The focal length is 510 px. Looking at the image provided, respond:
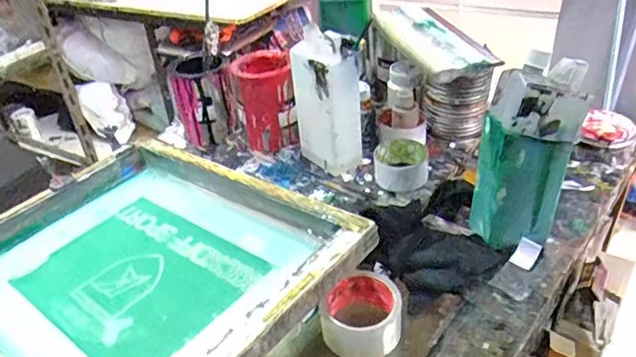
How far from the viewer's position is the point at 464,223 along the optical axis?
28.81 inches

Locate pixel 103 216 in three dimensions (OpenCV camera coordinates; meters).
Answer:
(-0.334, 0.059, 0.796)

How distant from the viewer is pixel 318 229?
2.163 feet

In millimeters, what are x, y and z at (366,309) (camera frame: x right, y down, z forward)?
(57, 156, 611)

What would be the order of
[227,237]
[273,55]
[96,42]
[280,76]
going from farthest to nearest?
[96,42] → [273,55] → [280,76] → [227,237]

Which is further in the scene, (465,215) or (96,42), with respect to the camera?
(96,42)

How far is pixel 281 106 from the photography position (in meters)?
0.870

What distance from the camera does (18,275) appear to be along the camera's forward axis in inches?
27.88

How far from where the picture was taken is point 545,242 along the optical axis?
67.4 cm

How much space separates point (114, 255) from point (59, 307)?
0.100m

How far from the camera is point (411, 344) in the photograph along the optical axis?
57.9 centimetres

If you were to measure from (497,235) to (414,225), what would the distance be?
110mm

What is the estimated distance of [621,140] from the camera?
854mm

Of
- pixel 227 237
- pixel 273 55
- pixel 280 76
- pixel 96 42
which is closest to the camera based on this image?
pixel 227 237

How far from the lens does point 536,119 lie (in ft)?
1.896

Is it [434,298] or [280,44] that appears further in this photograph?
[280,44]

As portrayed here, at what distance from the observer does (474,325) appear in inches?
23.34

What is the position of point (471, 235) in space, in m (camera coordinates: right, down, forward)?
(0.209, 0.077, 0.699)

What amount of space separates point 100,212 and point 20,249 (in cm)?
12.0

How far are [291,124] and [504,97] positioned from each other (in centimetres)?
39.7

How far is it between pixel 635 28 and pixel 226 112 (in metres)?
1.910

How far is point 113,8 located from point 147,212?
179.6 centimetres
